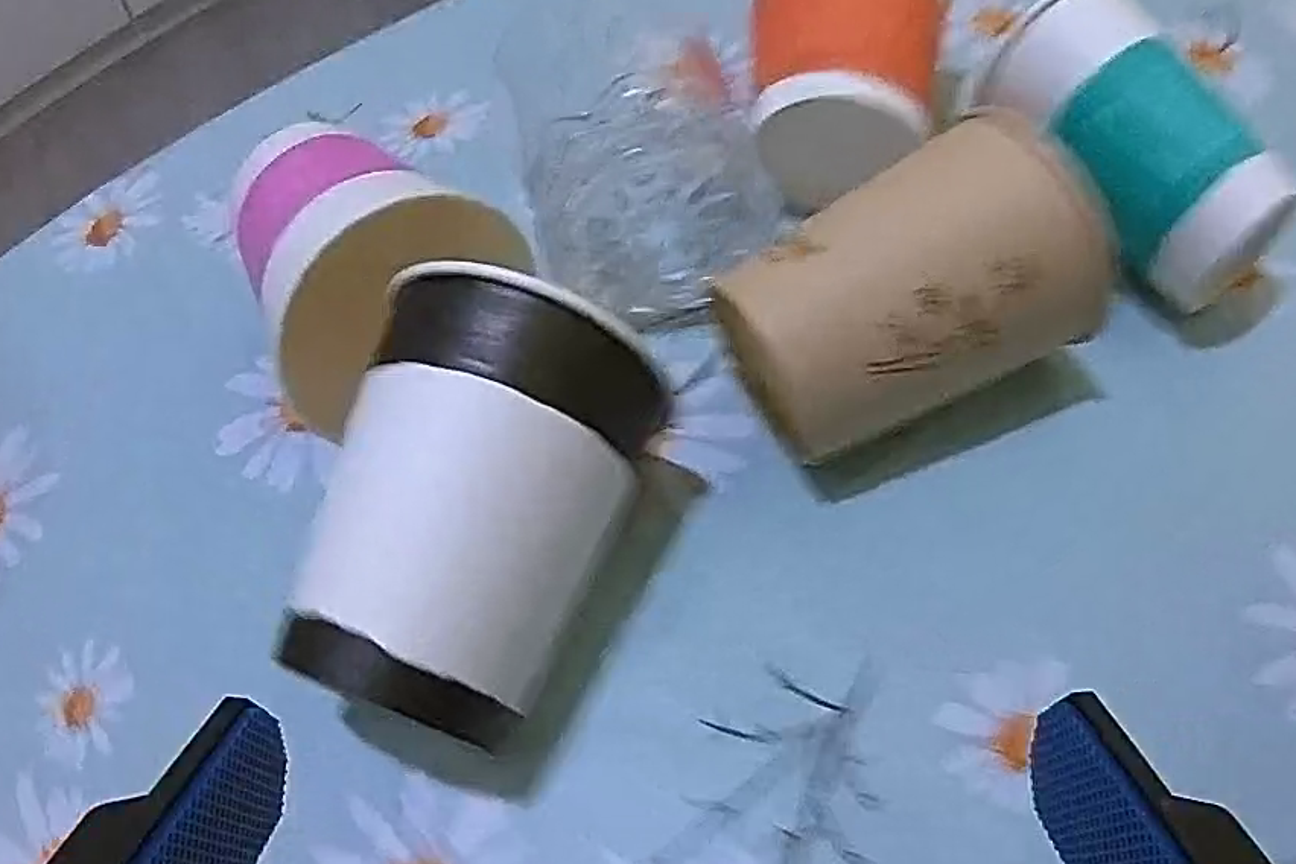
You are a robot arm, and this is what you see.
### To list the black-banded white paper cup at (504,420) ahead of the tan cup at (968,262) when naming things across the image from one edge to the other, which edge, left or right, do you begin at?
Left.

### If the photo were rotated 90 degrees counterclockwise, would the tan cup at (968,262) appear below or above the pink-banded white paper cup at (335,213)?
Above.

